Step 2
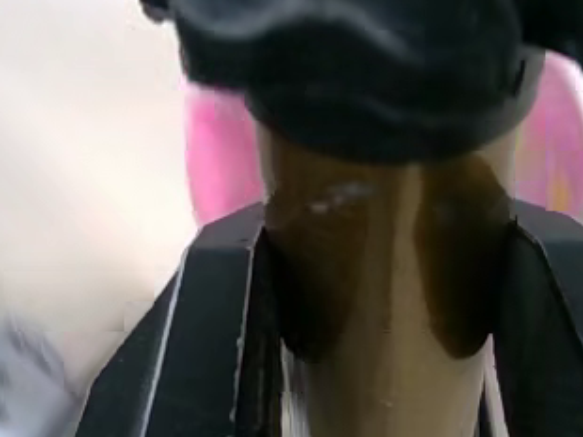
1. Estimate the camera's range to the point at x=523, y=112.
0.07 meters
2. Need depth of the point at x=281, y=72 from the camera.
0.06 meters
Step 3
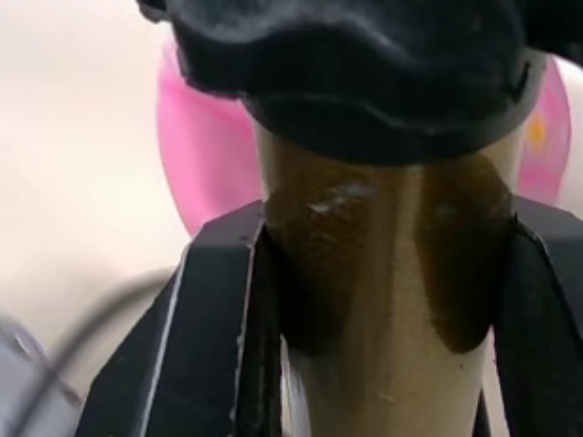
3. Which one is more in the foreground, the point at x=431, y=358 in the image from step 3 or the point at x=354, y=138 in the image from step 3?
The point at x=354, y=138 in the image from step 3
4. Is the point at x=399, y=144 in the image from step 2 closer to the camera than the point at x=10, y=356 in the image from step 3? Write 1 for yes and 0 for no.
1
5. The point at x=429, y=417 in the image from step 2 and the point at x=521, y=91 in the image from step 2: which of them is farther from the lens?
The point at x=429, y=417 in the image from step 2
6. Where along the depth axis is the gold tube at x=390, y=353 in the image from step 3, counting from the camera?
0.09 meters
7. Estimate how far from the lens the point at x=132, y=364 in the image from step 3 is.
0.07 meters
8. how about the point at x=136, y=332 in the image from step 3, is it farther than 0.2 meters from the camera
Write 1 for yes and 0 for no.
0
